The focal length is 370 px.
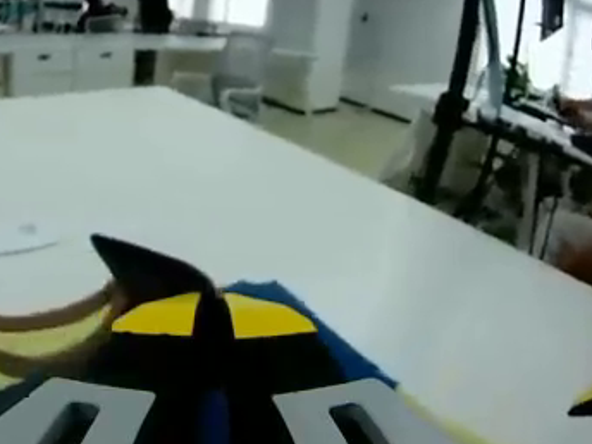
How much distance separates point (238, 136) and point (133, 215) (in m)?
0.339

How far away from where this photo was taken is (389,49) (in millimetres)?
4293

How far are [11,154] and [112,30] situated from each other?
3.875m

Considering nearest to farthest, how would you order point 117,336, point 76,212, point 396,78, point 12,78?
point 117,336
point 76,212
point 12,78
point 396,78

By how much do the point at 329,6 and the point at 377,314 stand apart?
13.841ft

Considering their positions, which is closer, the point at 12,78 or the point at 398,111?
the point at 12,78

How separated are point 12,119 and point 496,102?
0.860 m

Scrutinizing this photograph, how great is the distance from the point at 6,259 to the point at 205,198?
0.794 feet

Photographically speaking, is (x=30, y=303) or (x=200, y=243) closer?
(x=30, y=303)

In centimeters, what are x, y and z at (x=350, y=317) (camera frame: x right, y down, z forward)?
(4.9, 8.3, 30.7)

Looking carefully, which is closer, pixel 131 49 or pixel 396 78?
pixel 131 49

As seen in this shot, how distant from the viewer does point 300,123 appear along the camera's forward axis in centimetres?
378.0

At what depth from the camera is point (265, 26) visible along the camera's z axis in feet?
13.704

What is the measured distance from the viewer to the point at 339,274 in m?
0.357

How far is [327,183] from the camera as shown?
54.6 centimetres

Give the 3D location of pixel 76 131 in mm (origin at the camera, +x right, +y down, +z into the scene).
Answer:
(-369, -143, 524)

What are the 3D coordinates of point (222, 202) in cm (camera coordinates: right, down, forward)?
(-8.8, -2.4, 43.4)

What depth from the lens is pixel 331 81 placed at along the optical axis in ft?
13.865

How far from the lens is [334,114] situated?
4403 mm

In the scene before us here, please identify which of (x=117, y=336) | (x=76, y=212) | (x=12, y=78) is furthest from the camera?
(x=12, y=78)

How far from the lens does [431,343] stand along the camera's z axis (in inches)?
11.49

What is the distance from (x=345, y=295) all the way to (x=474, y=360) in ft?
0.454

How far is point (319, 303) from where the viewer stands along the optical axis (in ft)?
1.035
